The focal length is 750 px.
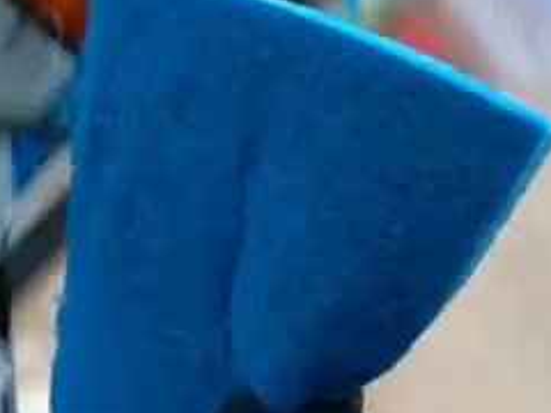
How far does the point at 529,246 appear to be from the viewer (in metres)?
0.35

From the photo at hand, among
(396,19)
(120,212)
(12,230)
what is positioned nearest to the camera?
(120,212)

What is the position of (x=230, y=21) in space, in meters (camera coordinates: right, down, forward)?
(-0.006, -0.024, 0.101)

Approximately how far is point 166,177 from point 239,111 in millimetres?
16

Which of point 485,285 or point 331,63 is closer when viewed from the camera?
point 331,63

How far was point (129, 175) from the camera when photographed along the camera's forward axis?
11.2 cm

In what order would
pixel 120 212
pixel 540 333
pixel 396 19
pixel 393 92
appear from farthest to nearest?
1. pixel 396 19
2. pixel 540 333
3. pixel 120 212
4. pixel 393 92

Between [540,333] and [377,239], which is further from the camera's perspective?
[540,333]

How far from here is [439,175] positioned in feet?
0.30

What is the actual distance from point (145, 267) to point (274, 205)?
0.03m

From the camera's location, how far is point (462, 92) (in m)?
0.09

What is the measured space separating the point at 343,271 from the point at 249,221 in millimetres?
16

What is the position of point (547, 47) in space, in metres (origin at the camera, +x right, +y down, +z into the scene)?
(0.144, -0.084, 0.426)

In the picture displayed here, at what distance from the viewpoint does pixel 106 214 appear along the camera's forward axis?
11.5cm

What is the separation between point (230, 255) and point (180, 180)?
0.52 inches

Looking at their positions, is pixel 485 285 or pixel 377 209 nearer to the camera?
pixel 377 209

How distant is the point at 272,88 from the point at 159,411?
2.15 inches

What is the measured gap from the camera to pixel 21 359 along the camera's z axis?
1.917 ft

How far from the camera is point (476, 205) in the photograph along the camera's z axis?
91 millimetres

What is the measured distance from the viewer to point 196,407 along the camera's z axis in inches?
4.44

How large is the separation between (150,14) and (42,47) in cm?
268.5

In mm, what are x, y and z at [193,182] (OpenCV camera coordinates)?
(-12, -3, 107)

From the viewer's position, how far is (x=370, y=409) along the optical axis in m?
0.34
